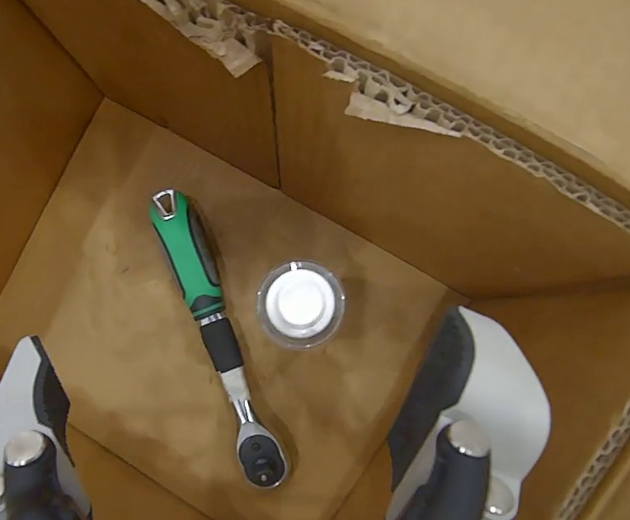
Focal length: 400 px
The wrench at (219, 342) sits 24 cm from the camera.
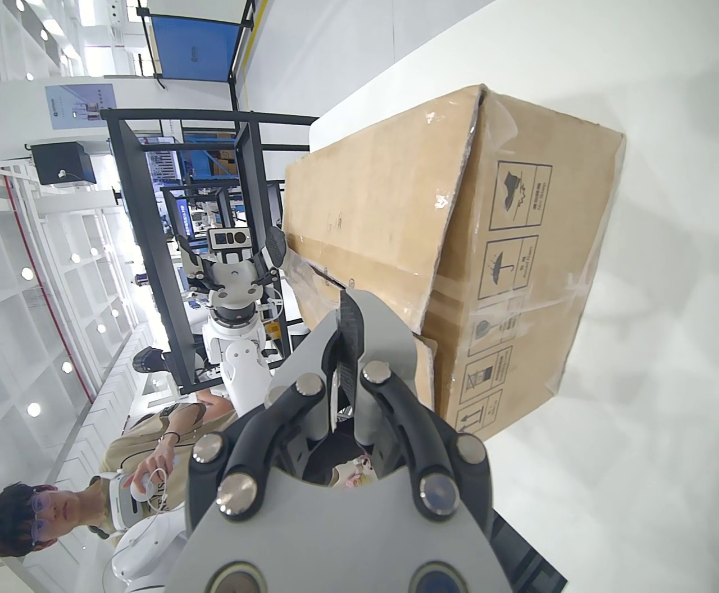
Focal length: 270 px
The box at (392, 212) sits 17 cm from the camera.
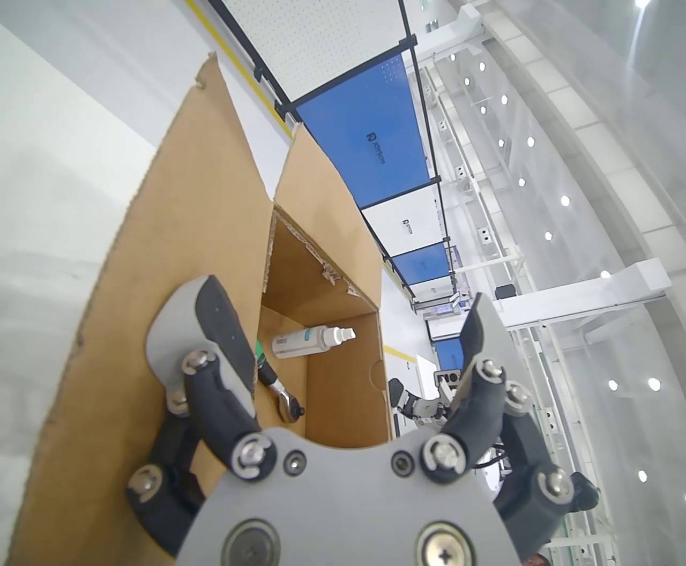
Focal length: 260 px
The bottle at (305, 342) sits 38 cm from the camera.
